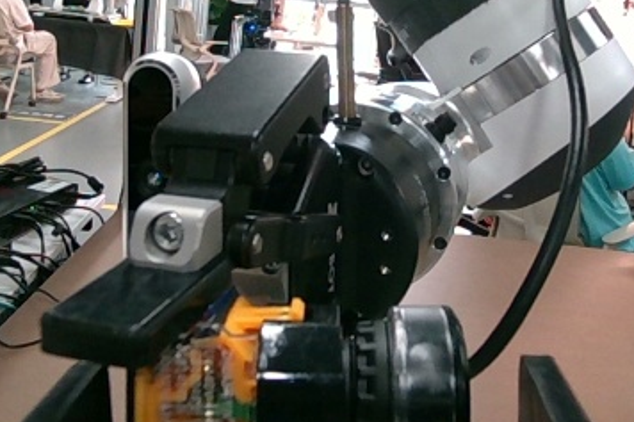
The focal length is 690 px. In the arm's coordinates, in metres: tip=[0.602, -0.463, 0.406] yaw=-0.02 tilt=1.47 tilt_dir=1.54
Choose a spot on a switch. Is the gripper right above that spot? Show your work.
Switch: pixel (232, 406)
Where the gripper would land: (318, 372)
Error right in the picture ≈ -0.017 m
Error up in the picture ≈ -0.023 m
Picture right, in the arm's axes = (cos(yaw), sin(yaw)) = (cos(-0.02), sin(-0.02)) = (1.000, -0.020)
Picture up, in the arm's axes = (-sin(yaw), cos(yaw)) = (0.020, 1.000)
Move = error right × picture right + error up × picture up = -0.017 × (1.000, -0.020) + (-0.023) × (0.020, 1.000) = (-0.017, -0.023) m
Goal = tip + move = (0.602, -0.463) + (-0.017, -0.023) = (0.585, -0.486) m
Distance to move = √((-0.017)² + (-0.023)²) = 0.029 m
Lined up (within 0.02 m)? 0.029 ≥ 0.02, so no
